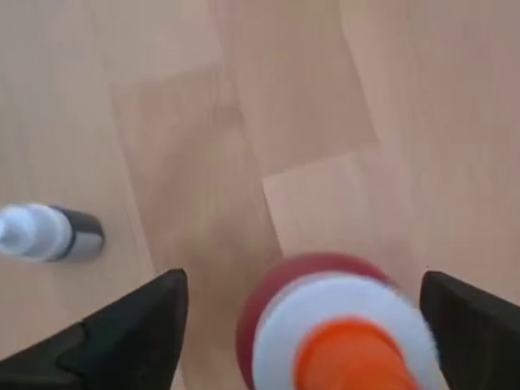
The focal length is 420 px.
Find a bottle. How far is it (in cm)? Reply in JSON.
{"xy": [36, 232], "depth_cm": 12.0}
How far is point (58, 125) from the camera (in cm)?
16.3
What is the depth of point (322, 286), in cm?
6.5
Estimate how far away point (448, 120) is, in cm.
15.8
